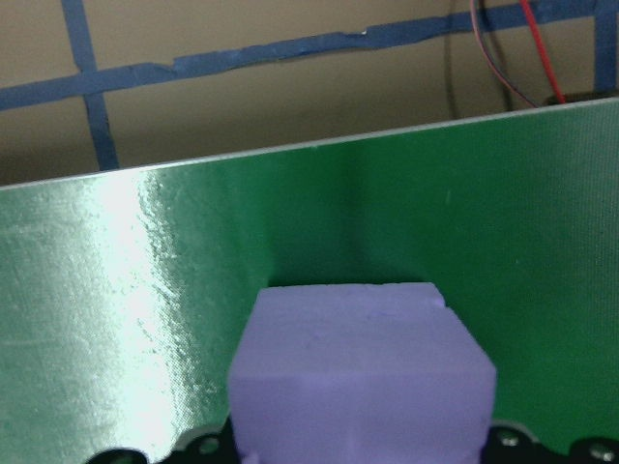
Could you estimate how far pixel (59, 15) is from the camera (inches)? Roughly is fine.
That's 8 inches.
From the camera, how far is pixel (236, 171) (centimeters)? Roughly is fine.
It's about 15 centimeters away.
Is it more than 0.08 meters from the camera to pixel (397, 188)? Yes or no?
yes
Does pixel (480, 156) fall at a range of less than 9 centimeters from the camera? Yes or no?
no
